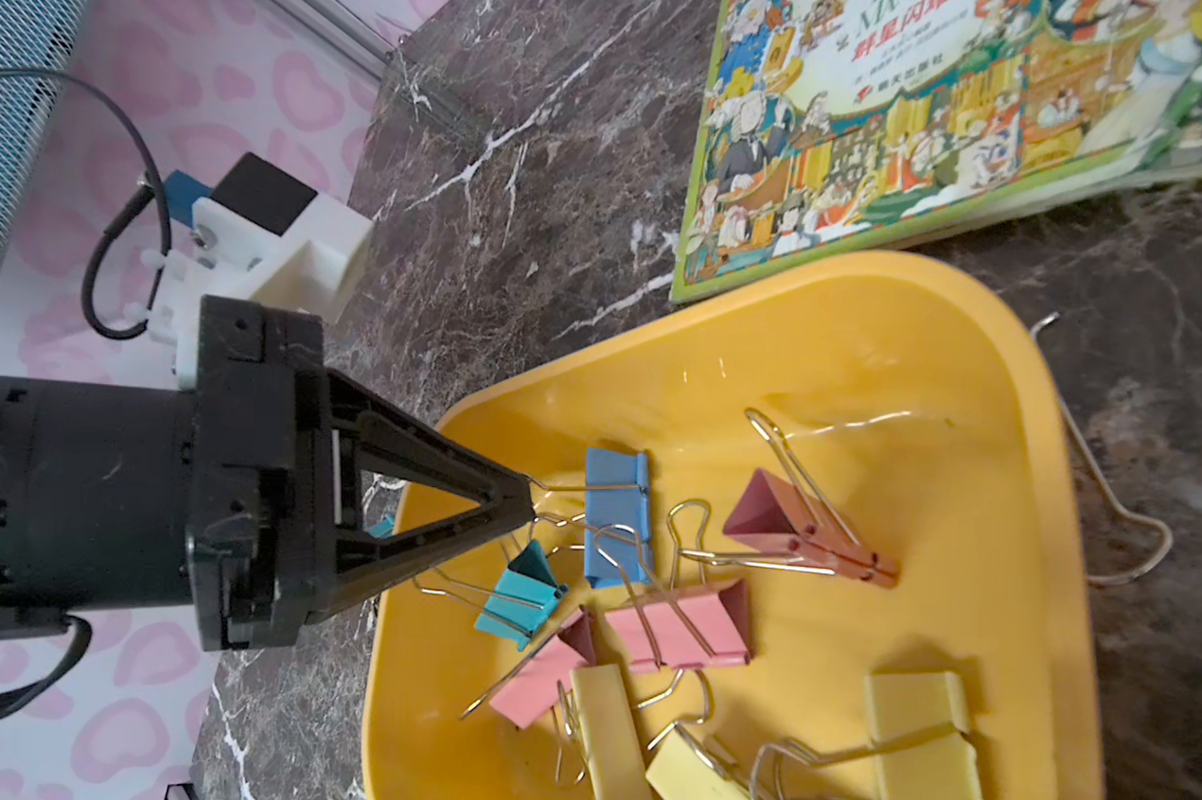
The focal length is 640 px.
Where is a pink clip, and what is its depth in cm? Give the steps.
Pixel: (715, 606)
Edges: (674, 591), (687, 668)
Size in pixels = sqrt((687 - 674)^2 + (668 - 591)^2) = 78 px
Actual size: about 2.7 cm
Depth = focal length * actual size / size in pixels = 640 * 2.7 / 78 = 22.2 cm
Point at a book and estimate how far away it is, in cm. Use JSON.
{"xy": [967, 70], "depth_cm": 20.5}
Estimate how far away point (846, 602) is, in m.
0.20
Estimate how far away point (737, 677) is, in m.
0.22
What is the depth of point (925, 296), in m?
0.14
